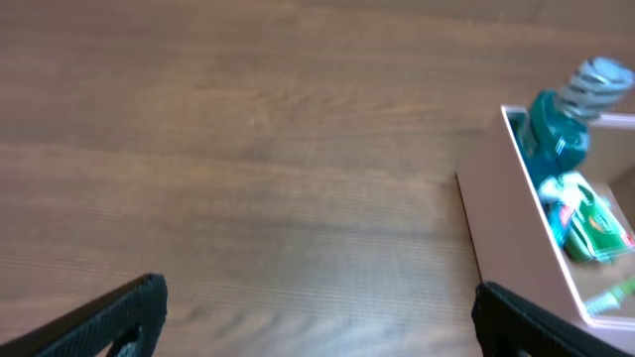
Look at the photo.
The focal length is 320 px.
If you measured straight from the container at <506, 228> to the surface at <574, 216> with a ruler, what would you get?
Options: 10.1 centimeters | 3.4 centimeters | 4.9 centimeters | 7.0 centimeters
10.1 centimeters
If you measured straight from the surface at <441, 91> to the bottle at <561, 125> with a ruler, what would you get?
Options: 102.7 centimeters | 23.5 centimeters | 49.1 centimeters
23.5 centimeters
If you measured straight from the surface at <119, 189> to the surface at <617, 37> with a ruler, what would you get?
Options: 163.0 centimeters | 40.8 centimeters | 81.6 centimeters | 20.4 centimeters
81.6 centimeters
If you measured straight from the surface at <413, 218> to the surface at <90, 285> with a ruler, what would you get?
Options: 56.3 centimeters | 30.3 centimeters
30.3 centimeters
